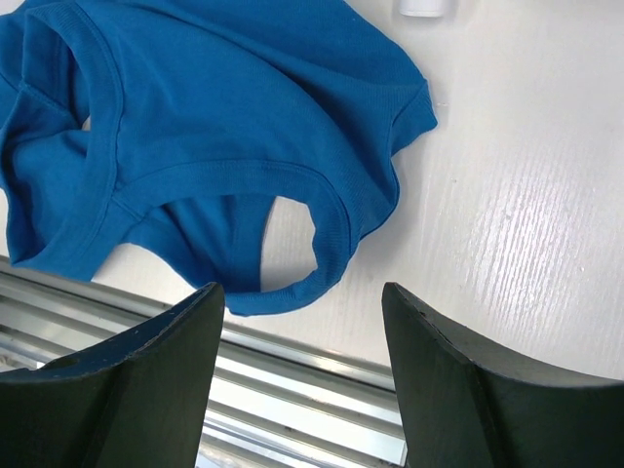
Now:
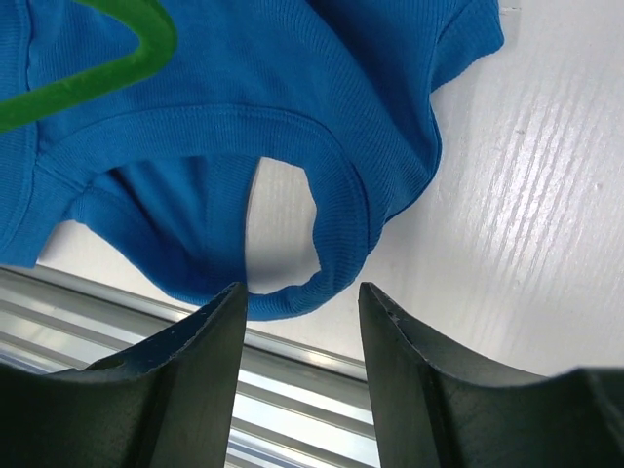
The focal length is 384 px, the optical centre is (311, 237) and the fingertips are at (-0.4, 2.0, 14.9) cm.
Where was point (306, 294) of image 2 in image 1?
[306, 285]
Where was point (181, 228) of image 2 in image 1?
[212, 249]
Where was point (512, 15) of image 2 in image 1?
[443, 108]
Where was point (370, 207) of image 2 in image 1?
[351, 225]
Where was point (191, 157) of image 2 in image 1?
[226, 196]
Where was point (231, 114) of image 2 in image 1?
[257, 166]
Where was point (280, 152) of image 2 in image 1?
[290, 193]
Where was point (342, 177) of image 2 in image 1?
[333, 207]
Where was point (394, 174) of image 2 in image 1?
[367, 204]
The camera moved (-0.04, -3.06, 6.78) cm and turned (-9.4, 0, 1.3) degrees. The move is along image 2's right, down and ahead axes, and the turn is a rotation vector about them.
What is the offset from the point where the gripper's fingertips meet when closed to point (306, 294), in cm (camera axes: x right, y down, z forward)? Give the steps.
Match in image 1: (306, 285)
Lens distortion: small
Corrected for the turn = (306, 285) rotated by (9.4, 0, -1.3) degrees = (306, 222)
Shift in y = 222 - 294 = -72 px
Pixels from centre = 222 - 237 = -15 px
Depth = (focal length · move down - pixels from centre · move ahead) / shift = (384 · (-3.06) - (-15) · 6.78) / (-72) = (-1175.04 - (-101.7)) / (-72) = -1073.34 / (-72) = 14.9 cm
Right of the camera = (x - centre x) · depth / focal length = (306 - 311) · 14.9 / 384 = -0.2 cm
Down from the camera = (y - centre y) · depth / focal length = (294 - 237) · 14.9 / 384 = 2.2 cm
Offset = (right, down, depth) - fingertips = (-0.2, 2.2, 14.9) - (-0.4, 2.0, 14.9) = (0.2, 0.2, 0.0) cm
Between the fingers? yes
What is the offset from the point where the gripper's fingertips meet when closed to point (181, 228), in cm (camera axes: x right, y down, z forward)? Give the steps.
Match in image 1: (212, 249)
Lens distortion: small
Corrected for the turn = (212, 249) rotated by (9.4, 0, -1.3) degrees = (211, 188)
Shift in y = 188 - 228 = -40 px
Pixels from centre = 188 - 237 = -49 px
Depth = (focal length · move down - pixels from centre · move ahead) / shift = (384 · (-3.06) - (-49) · 6.78) / (-40) = (-1175.04 - (-332.22)) / (-40) = -842.82 / (-40) = 21.1 cm
Right of the camera = (x - centre x) · depth / focal length = (181 - 311) · 21.1 / 384 = -7.1 cm
Down from the camera = (y - centre y) · depth / focal length = (228 - 237) · 21.1 / 384 = -0.5 cm
Offset = (right, down, depth) - fingertips = (-7.1, -0.5, 21.1) - (-0.4, 2.0, 14.9) = (-6.7, -2.5, 6.2) cm
Between the fingers? no
